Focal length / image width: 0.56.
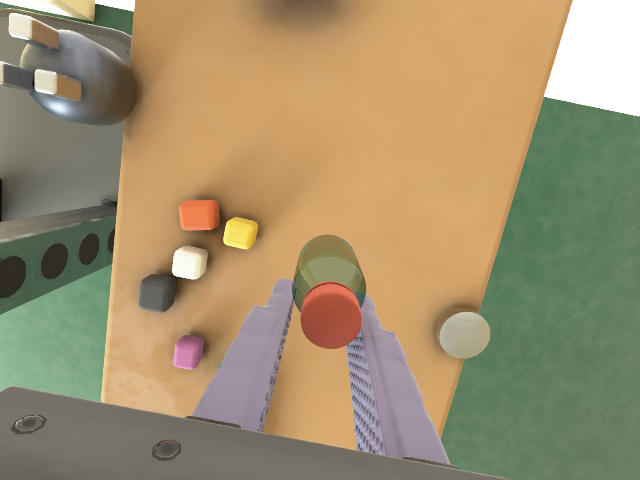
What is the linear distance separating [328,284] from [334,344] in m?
0.023

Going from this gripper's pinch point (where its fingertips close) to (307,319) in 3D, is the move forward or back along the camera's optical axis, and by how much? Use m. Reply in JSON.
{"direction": "back", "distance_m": 0.066}

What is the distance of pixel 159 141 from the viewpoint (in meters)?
0.359

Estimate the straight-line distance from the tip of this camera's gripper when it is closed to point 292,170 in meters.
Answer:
0.192

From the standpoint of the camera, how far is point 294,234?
37.5cm

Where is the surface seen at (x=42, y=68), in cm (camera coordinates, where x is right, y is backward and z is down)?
(-21.6, -28.3, -13.4)

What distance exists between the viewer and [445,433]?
52.17 inches

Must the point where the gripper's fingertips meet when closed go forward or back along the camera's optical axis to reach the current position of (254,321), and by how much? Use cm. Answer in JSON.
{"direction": "back", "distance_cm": 6.3}

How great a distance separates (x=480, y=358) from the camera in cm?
126.5

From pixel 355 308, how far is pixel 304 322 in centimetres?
2.0

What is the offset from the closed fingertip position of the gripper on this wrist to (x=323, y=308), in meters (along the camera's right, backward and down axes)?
(0.001, 0.067, -0.011)

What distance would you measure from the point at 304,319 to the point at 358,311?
21 millimetres

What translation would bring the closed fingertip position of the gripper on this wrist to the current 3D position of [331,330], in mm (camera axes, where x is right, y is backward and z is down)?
(4, 65, -2)

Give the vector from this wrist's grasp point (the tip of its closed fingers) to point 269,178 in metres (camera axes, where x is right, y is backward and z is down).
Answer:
(-0.051, -0.159, -0.099)

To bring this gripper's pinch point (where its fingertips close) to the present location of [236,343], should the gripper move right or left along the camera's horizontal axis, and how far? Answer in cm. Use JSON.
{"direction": "left", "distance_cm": 2.9}

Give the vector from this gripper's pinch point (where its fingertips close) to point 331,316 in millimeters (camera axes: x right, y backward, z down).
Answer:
(4, 66, -8)

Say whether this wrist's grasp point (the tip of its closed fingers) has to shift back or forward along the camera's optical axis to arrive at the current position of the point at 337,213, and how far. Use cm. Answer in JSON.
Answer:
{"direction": "forward", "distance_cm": 16.5}

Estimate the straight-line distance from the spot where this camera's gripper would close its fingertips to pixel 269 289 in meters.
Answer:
0.191

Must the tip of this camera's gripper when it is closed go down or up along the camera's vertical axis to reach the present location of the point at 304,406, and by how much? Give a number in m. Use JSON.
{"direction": "down", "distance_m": 0.152}

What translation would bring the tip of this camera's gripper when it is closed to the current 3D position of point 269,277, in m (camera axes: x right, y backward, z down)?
(-0.054, -0.179, 0.002)
